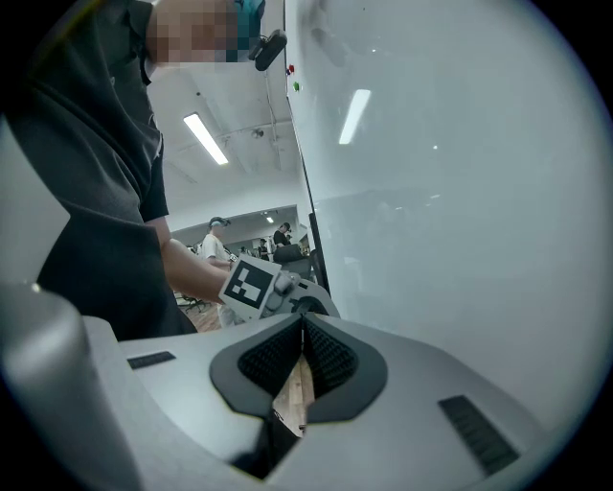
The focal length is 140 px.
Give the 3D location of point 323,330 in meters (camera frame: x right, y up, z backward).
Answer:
(0.010, -0.054, -0.082)

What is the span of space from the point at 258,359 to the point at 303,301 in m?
0.15

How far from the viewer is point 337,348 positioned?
0.226 feet

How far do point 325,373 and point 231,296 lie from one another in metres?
0.13

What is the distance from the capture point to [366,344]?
0.06 m

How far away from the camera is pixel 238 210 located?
128.72 inches

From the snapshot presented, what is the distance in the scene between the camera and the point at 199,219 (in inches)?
123.39

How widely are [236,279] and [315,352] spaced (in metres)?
0.12

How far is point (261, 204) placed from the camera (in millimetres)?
3337

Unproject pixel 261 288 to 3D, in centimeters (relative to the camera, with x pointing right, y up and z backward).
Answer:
(-5.6, -5.4, -16.9)

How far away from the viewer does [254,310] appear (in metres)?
0.16

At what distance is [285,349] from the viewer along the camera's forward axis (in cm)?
8.3

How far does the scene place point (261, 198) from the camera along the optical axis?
10.939 feet

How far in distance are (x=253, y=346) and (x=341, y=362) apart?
4.7 cm

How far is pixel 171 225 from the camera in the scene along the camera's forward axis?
3012mm

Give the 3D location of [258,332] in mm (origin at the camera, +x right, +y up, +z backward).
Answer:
(-29, -52, -76)
